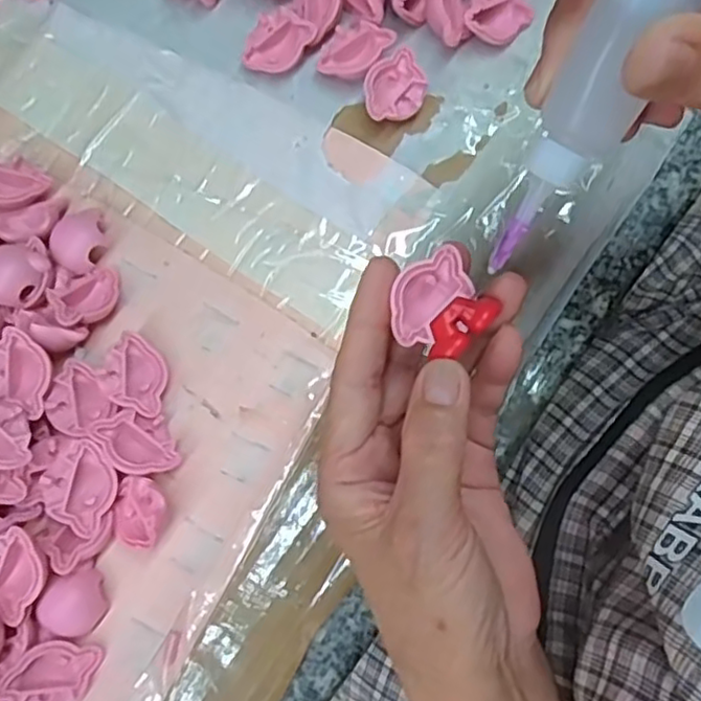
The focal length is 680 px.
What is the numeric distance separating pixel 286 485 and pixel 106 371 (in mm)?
91

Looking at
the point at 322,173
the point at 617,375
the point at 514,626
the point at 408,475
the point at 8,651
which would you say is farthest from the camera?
the point at 617,375

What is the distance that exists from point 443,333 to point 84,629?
0.195 meters

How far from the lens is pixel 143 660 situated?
28.5 cm

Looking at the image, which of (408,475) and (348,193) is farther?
(348,193)

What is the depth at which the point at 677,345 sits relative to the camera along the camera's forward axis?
0.370 m

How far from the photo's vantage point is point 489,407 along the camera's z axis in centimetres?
25.7

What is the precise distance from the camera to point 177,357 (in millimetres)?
312

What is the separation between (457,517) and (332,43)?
235 mm

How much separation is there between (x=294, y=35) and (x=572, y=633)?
1.035 feet

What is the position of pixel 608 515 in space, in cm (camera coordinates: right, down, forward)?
(12.1, 7.8, 32.2)

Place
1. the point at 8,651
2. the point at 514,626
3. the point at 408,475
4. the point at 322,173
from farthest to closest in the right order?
the point at 322,173 > the point at 8,651 > the point at 514,626 > the point at 408,475

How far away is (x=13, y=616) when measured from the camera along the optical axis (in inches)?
10.70

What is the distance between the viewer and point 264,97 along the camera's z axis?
0.337 metres

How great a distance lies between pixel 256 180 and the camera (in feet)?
1.071

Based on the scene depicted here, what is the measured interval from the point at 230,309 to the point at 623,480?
205mm

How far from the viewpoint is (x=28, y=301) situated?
0.305 metres

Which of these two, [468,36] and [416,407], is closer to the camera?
[416,407]

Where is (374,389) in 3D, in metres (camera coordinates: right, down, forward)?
(0.008, 0.014, 0.241)

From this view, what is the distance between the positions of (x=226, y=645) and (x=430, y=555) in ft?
0.393

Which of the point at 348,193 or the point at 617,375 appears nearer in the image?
the point at 348,193

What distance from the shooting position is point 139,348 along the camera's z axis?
0.306 m

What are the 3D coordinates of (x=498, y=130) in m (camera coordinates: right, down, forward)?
(0.071, -0.106, 0.328)
